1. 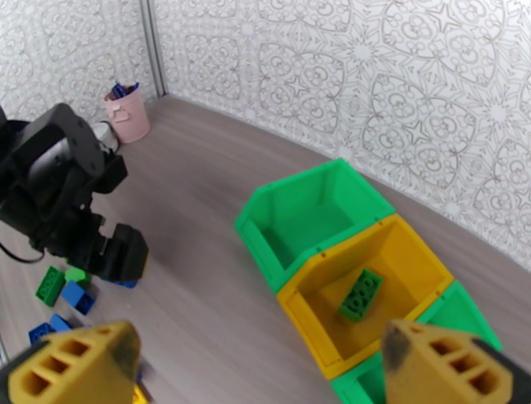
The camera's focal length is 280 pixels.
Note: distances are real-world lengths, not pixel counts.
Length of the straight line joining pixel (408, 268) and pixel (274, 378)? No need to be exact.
That's roughly 0.22 m.

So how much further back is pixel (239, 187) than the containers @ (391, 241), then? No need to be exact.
I'd say 0.14 m.

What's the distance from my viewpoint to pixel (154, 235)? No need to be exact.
The depth is 0.41 m.

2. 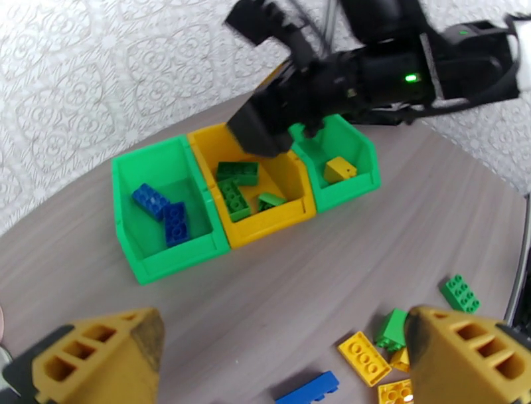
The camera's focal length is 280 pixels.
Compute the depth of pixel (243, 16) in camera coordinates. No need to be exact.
That's 0.20 m.

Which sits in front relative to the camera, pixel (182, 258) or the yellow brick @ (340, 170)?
Pixel (182, 258), by the look of it.

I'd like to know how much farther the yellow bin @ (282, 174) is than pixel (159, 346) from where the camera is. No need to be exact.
0.31 m farther.

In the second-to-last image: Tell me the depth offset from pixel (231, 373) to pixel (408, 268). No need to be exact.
Pixel (408, 268) is farther by 0.05 m.

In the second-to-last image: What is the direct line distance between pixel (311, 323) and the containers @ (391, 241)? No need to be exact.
Around 0.16 m.

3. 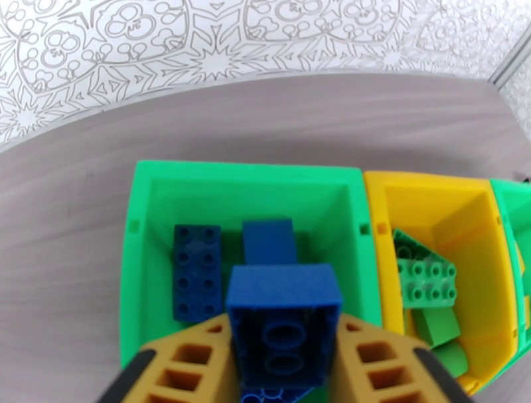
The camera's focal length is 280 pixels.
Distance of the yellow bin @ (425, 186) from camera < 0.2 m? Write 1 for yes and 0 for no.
1

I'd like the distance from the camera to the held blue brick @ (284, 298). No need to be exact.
Looks like 0.07 m.

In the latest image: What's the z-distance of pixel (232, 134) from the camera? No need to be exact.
0.24 m or so.

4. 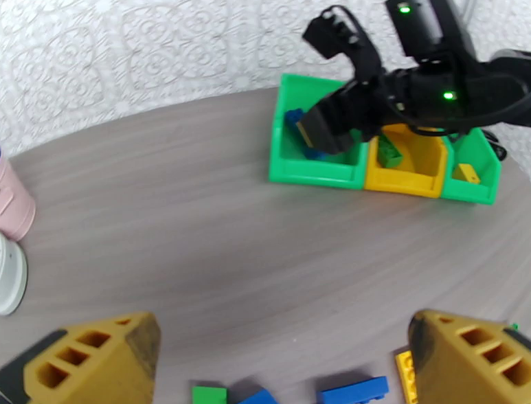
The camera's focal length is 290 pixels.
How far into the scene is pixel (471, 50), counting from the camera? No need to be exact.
0.17 m or so.

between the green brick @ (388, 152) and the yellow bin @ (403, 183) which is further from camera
The green brick is farther.

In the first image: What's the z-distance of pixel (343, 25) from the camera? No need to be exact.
0.36 m.

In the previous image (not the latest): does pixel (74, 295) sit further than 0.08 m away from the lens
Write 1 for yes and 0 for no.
1

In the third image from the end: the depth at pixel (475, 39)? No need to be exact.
Somewhere near 0.13 m.

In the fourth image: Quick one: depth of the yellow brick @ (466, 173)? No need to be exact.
0.37 m or so.

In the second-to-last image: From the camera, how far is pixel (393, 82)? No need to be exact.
The camera is 0.31 m from pixel (393, 82).

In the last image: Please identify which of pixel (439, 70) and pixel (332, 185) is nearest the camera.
Pixel (439, 70), by the look of it.

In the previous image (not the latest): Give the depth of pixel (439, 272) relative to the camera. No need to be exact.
Approximately 0.16 m.

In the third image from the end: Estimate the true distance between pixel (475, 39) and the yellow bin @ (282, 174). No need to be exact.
Roughly 0.31 m in a straight line.

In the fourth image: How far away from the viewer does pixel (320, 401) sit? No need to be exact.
Its depth is about 0.21 m.

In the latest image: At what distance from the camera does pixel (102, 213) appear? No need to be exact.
Looks like 0.34 m.

